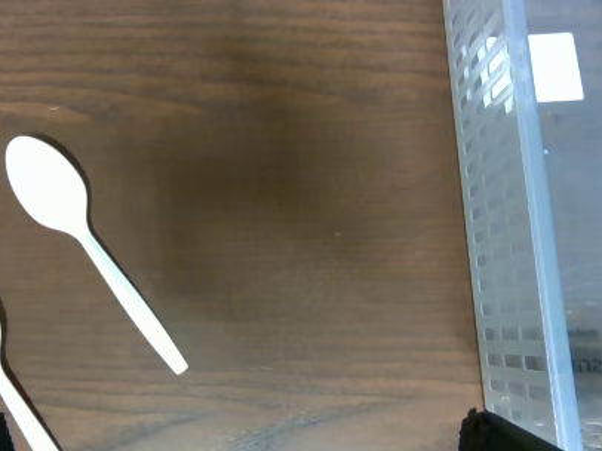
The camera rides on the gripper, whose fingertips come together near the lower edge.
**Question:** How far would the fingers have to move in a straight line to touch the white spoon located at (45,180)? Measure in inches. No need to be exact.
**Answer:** ~10 inches

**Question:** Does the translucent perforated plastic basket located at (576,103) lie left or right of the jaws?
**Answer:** right

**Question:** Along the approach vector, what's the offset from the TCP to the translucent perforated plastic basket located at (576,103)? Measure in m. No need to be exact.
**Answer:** ~0.24 meters

